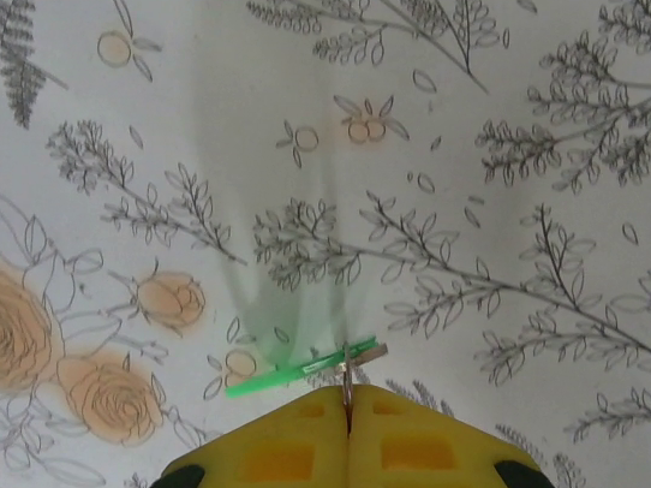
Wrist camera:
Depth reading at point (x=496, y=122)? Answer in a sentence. The camera is 10.7 cm from point (x=496, y=122).
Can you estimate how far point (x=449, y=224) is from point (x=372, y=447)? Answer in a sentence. The distance is about 6.2 cm.
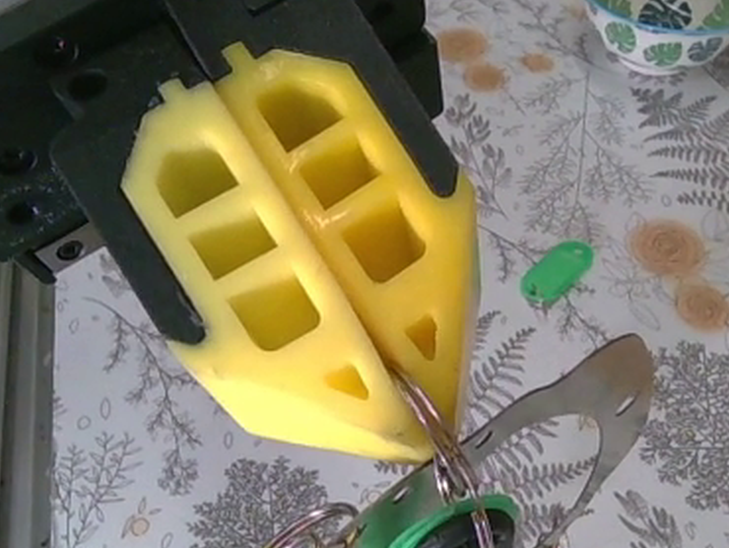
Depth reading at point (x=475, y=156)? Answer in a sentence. The camera is 46.0 cm from point (x=475, y=156).
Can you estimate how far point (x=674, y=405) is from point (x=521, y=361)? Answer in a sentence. The distance is about 7.3 cm.
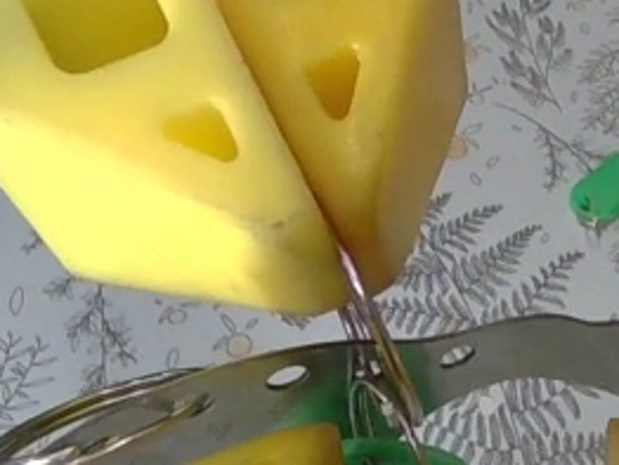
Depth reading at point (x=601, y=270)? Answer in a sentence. The camera is 34.5 cm from point (x=601, y=270).
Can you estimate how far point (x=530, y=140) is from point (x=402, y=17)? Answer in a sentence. The distance is about 31.7 cm.
